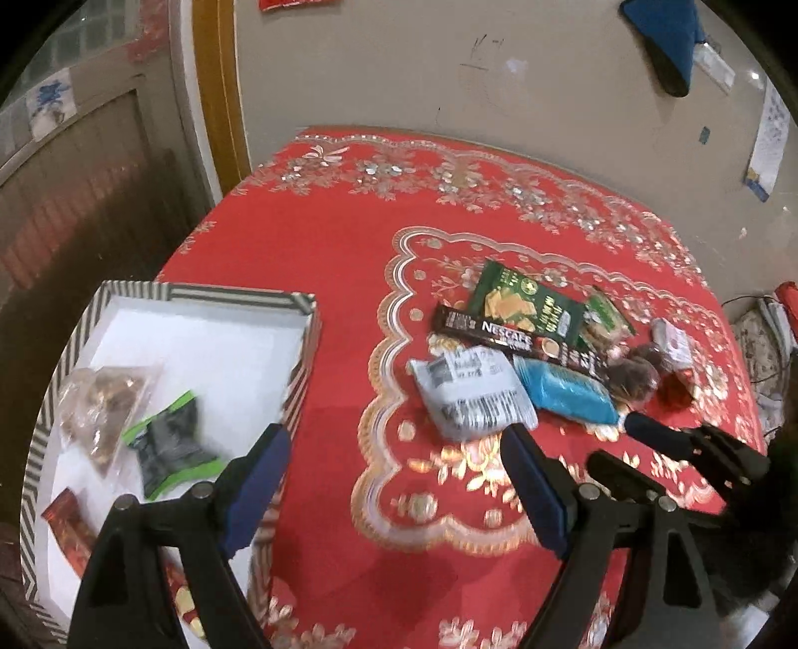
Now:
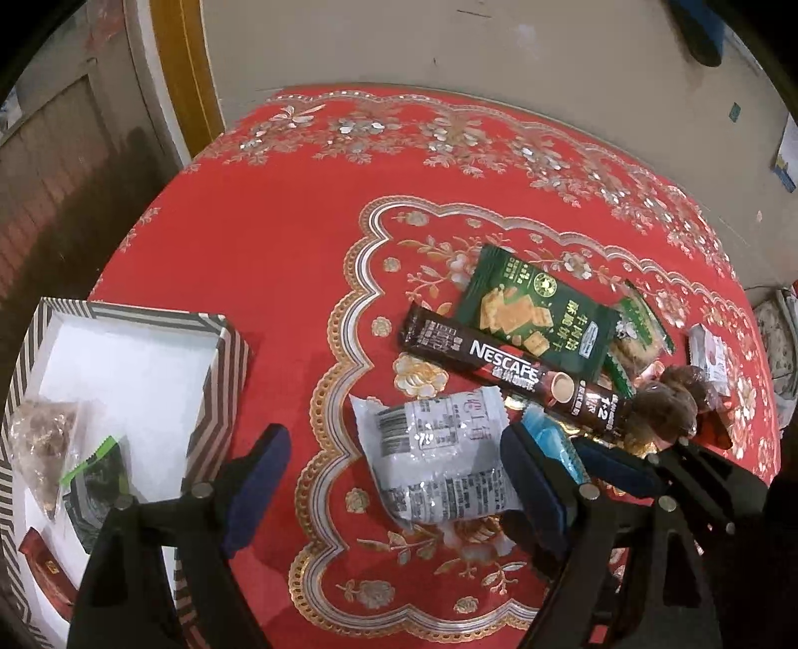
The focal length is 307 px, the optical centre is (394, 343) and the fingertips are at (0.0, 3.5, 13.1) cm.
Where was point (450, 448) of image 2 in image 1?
[476, 380]
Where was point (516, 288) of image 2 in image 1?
[509, 289]
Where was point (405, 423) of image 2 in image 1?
[446, 364]
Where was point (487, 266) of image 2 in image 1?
[487, 275]
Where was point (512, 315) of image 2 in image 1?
[507, 307]
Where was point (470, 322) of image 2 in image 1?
[478, 312]
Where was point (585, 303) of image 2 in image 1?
[559, 298]
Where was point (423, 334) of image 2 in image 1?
[448, 319]
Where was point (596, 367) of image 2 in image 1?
[571, 342]
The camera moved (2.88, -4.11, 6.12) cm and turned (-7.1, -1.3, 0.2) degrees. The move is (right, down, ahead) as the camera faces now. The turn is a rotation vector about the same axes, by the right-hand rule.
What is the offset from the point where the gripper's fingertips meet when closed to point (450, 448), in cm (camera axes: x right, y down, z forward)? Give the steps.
In image 1: (476, 380)
Lens distortion: small
Corrected for the turn = (476, 380) rotated by (7.1, 1.3, -0.2) degrees = (483, 342)
Shift in y = 342 - 448 = -106 px
Pixels from centre = 342 - 343 = -1 px
Depth = (focal length * move down - pixels from centre * move ahead) / shift = (307 * (-4.11) - (-1) * 6.12) / (-106) = (-1261.77 - (-6.12)) / (-106) = -1255.65 / (-106) = 11.8 cm
Right of the camera: about 2.3 cm
Down from the camera: about 4.3 cm
Offset = (right, down, depth) - fingertips = (2.3, 4.3, 11.8) - (0.0, 3.5, 13.1) = (2.3, 0.8, -1.3) cm
Between the fingers? maybe
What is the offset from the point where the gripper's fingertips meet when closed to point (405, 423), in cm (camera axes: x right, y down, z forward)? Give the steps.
In image 1: (446, 364)
Lens distortion: small
Corrected for the turn = (446, 364) rotated by (7.1, 1.3, -0.2) degrees = (453, 326)
Shift in y = 326 - 423 = -97 px
Pixels from centre = 326 - 343 = -17 px
Depth = (focal length * move down - pixels from centre * move ahead) / shift = (307 * (-4.11) - (-17) * 6.12) / (-97) = (-1261.77 - (-104.04)) / (-97) = -1157.73 / (-97) = 11.9 cm
Right of the camera = (x - centre x) * depth / focal length = (405 - 394) * 11.9 / 307 = 0.4 cm
Down from the camera = (y - centre y) * depth / focal length = (423 - 343) * 11.9 / 307 = 3.1 cm
Offset = (right, down, depth) - fingertips = (0.4, 3.1, 11.9) - (0.0, 3.5, 13.1) = (0.4, -0.4, -1.2) cm
Between the fingers? yes
